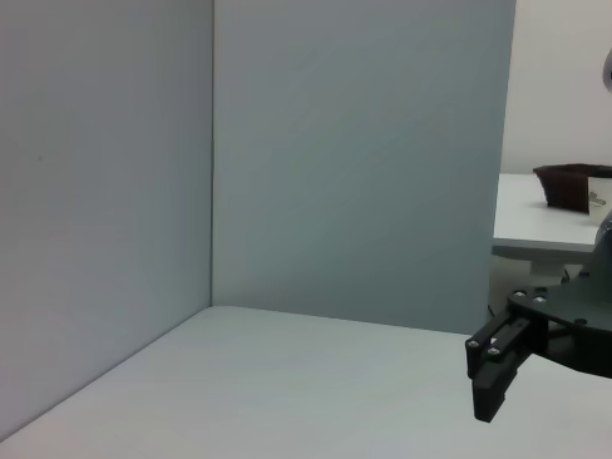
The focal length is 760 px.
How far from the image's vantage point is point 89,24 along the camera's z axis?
24.90 inches

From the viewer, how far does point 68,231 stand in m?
0.631

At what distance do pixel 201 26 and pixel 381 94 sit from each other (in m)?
0.230

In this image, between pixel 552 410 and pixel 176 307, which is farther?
pixel 176 307

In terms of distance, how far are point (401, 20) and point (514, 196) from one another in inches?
46.03

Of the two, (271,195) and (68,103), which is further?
(271,195)

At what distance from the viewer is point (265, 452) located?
1.861ft

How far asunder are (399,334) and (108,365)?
1.042 feet

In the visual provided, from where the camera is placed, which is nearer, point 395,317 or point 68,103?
point 68,103

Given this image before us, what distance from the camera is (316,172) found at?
0.927m

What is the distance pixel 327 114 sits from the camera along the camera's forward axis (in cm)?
91.3

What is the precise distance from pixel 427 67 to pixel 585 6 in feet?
4.375

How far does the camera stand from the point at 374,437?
59.6cm

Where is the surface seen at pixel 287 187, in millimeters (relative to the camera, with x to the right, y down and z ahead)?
(-22, -51, 924)

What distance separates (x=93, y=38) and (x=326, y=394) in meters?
0.365

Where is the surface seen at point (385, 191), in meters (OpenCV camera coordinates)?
(0.099, -0.047, 0.952)

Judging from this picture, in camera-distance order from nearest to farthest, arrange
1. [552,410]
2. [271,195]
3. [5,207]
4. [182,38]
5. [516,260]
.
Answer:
[5,207]
[552,410]
[182,38]
[271,195]
[516,260]

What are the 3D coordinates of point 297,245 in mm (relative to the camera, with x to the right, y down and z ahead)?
(-10, 19, 944)

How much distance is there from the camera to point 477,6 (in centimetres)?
92.4

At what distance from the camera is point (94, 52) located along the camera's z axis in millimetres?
643

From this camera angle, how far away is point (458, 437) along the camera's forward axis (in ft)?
1.981

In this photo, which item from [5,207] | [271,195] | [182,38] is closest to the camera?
[5,207]

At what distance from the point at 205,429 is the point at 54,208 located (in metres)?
0.214
